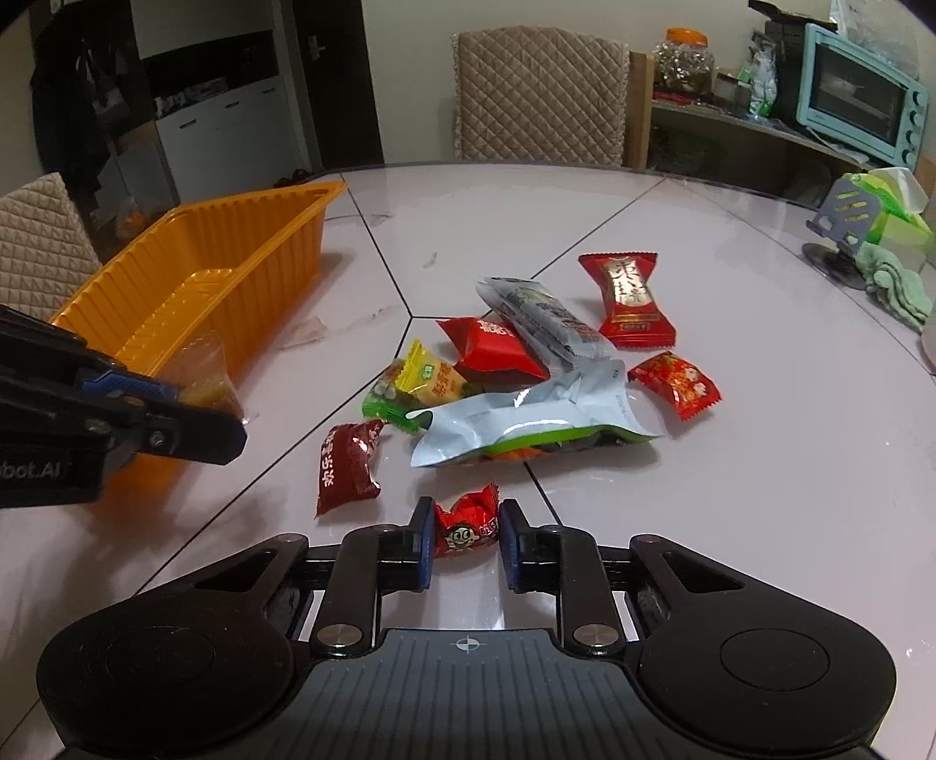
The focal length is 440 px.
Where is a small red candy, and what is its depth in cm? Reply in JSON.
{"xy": [467, 525], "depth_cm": 13.4}
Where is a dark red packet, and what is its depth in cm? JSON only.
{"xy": [350, 465], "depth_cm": 18.7}
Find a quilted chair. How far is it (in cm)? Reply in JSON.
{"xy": [539, 97], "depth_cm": 86.4}
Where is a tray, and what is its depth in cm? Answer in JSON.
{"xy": [193, 293], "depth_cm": 33.5}
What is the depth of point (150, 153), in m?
1.445
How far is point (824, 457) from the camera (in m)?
0.182
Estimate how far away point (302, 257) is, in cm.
28.8
